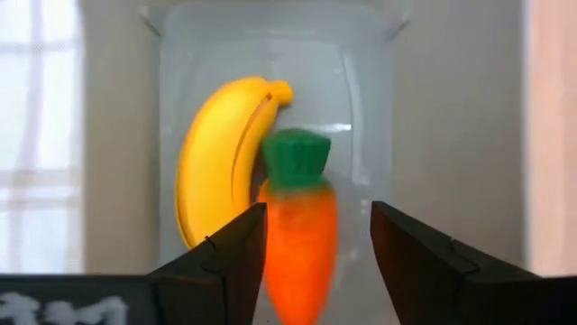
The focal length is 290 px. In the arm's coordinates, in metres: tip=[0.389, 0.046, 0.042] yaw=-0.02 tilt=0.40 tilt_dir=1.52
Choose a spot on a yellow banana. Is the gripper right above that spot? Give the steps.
Yellow banana: at (216, 162)
Spot straight below the gripper: (316, 212)
Gap right in the image: about -0.040 m
Gap up in the image: about 0.018 m
Image right, in the arm's axes = (cos(yaw), sin(yaw)) = (cos(-0.02), sin(-0.02)) = (1.000, -0.020)
Image up, in the arm's axes = (-sin(yaw), cos(yaw)) = (0.020, 1.000)
Move = gap right * image right + gap up * image up = -0.040 * (1.000, -0.020) + 0.018 * (0.020, 1.000) = (-0.040, 0.019) m
New position = tip + move = (0.389, 0.046) + (-0.040, 0.019) = (0.349, 0.065) m
Length of the move = sqrt((-0.040)^2 + 0.019^2) = 0.044 m
Lined up (within 0.02 m)? 0.044 >= 0.02, so no
